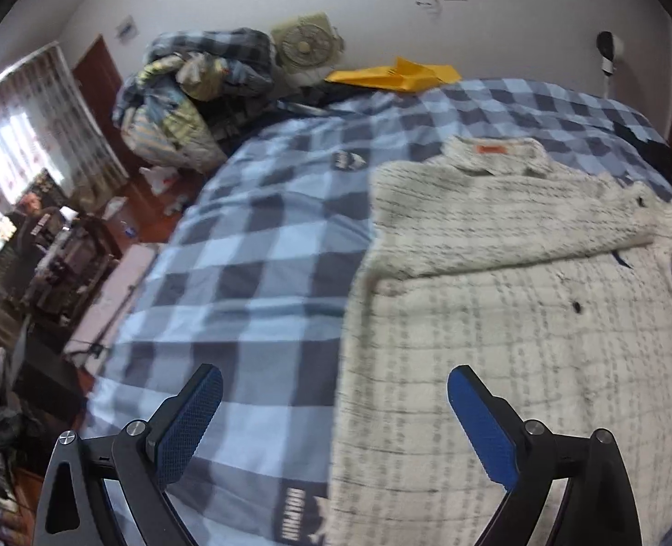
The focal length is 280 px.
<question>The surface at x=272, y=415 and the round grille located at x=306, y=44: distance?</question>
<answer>approx. 190.0 cm</answer>
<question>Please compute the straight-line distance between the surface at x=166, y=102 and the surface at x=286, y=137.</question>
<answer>approx. 92.0 cm</answer>
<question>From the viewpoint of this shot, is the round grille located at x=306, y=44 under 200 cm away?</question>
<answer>yes</answer>
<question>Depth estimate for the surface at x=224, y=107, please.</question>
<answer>approx. 137.1 cm</answer>
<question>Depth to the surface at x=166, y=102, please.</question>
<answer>approx. 104.6 cm</answer>
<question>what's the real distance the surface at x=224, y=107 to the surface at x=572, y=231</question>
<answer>approx. 172.1 cm</answer>
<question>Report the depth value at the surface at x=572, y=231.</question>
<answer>approx. 29.0 cm</answer>
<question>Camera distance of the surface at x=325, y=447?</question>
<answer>approx. 22.8 cm</answer>
